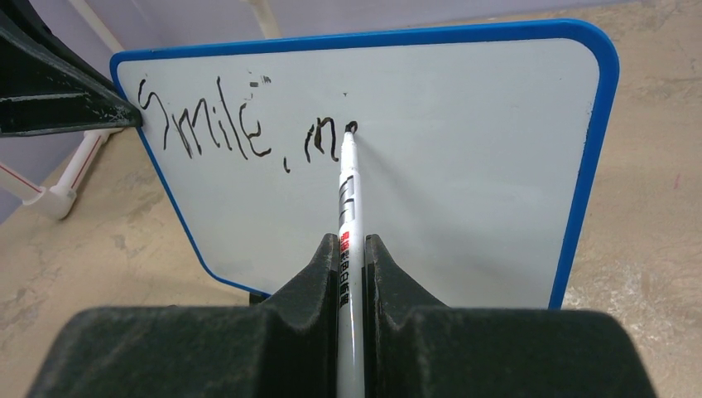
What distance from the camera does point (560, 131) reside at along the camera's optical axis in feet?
0.494

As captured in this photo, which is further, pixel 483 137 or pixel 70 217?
pixel 70 217

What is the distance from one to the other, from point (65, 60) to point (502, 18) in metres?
0.540

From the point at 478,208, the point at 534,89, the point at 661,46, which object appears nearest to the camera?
the point at 534,89

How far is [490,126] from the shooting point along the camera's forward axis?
0.531 ft

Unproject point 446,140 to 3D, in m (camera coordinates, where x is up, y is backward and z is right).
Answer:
(0.031, -0.175, 0.043)

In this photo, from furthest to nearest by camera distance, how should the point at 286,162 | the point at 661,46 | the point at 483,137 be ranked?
the point at 661,46, the point at 286,162, the point at 483,137

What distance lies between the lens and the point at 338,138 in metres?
0.200

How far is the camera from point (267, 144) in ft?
0.732

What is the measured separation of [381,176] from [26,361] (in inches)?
18.06

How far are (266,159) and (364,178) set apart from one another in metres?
0.069

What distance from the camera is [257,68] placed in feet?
0.641

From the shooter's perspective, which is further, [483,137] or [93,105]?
[93,105]

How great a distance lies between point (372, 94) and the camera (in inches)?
6.98

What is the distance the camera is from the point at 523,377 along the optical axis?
0.031 metres

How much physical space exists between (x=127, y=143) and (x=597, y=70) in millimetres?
683

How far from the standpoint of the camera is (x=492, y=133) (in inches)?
6.42

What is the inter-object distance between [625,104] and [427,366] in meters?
0.440

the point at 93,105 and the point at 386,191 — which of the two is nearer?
the point at 386,191

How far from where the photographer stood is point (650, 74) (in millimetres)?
375

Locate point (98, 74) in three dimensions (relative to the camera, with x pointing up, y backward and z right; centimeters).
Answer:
(9.3, -25.3, -18.5)

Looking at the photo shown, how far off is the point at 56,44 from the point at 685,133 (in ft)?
1.691

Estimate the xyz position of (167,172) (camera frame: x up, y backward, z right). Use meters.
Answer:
(0.025, -0.283, -0.151)
